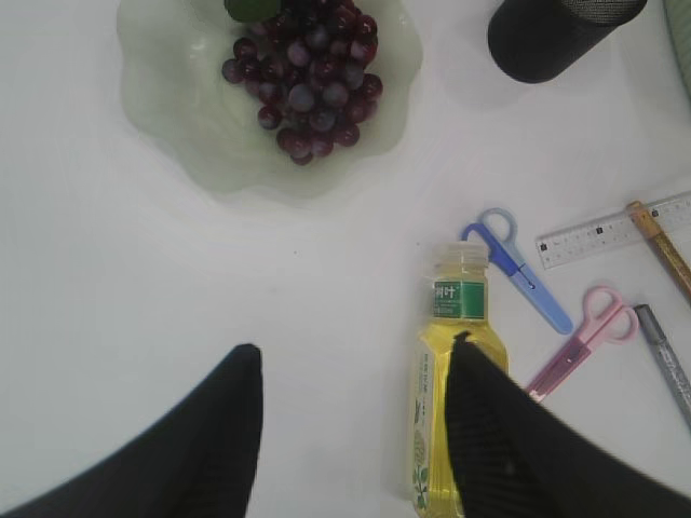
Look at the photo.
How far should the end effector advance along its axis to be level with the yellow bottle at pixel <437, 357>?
About 8.9in
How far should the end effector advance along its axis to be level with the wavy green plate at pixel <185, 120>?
About 12.3in
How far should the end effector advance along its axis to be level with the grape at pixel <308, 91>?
About 11.2in
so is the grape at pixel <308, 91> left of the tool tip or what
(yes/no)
Yes
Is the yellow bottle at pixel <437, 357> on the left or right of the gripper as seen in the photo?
Right
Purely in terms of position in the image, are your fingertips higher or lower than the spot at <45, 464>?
Higher
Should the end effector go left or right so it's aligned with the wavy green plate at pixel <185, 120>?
Left
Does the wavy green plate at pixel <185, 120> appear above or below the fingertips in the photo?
Above
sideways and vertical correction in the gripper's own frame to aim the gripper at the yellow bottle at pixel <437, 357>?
Right 2.4in, then down 5.6in
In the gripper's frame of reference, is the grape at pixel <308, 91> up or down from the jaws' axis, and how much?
Up 1.5in
